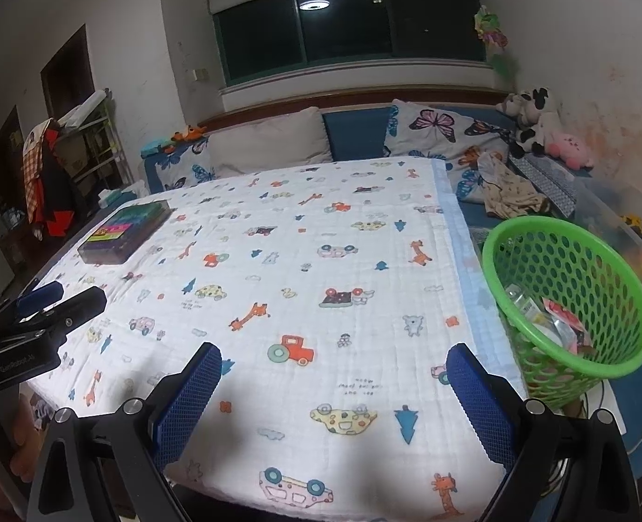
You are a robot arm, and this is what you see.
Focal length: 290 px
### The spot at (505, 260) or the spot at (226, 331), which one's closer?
the spot at (226, 331)

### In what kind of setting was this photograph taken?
It was taken indoors, in a lived-in room with a window.

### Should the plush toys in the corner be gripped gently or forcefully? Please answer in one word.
Gently

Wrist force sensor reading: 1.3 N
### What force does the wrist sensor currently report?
It reports 1.3 N.

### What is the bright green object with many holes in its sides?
It is a plastic basket.

